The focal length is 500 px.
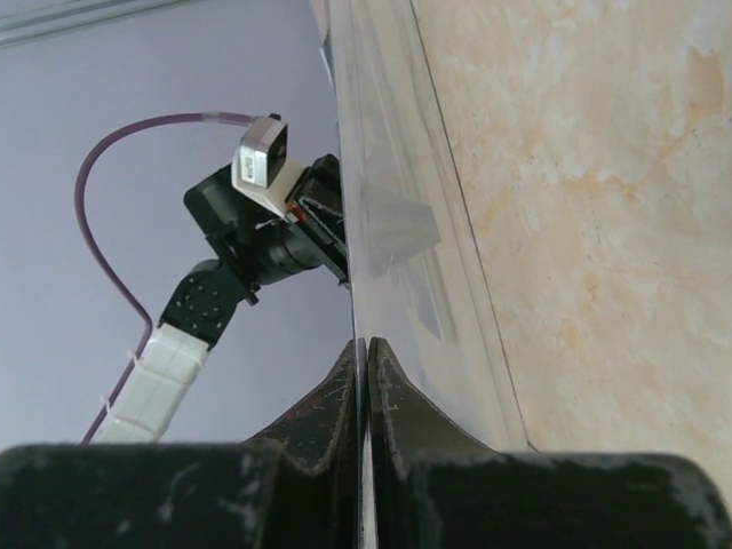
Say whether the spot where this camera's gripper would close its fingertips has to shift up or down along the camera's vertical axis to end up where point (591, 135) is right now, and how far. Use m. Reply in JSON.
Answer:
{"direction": "up", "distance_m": 0.079}

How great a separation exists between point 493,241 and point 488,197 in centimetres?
3.3

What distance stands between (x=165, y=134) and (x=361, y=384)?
0.83 metres

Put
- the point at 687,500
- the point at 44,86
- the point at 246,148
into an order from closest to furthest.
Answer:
1. the point at 687,500
2. the point at 246,148
3. the point at 44,86

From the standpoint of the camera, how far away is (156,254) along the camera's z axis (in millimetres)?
827

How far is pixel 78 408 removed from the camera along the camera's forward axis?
32.39 inches

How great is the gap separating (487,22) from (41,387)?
0.87 metres

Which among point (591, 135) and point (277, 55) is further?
point (277, 55)

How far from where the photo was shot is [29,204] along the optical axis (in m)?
0.80

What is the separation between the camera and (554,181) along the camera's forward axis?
23.9 cm

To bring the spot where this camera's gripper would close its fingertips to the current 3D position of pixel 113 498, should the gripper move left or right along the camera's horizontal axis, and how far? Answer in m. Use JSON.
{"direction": "left", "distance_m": 0.017}

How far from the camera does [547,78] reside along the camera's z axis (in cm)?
21.8

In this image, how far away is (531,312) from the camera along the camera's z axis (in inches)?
12.50

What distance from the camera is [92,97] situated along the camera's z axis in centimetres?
80.5

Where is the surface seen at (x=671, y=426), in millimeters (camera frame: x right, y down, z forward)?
(132, 65, 206)

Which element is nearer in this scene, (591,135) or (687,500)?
(687,500)

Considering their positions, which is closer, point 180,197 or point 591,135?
point 591,135

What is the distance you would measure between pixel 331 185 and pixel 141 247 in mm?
531

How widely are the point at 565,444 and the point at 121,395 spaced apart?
1.307 feet

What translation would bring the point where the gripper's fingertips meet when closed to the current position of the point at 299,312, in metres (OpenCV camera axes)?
(-0.115, 0.044, 0.707)

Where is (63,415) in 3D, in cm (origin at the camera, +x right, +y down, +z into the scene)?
(-49.6, 23.2, 82.1)

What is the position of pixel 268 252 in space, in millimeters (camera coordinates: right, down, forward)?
(-91, -21, 467)

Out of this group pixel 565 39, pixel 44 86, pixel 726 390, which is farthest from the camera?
pixel 44 86

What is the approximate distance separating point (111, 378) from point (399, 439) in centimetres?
87.6

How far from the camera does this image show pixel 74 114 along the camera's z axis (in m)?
0.80

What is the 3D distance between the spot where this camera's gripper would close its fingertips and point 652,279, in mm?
120

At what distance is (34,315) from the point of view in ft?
2.65
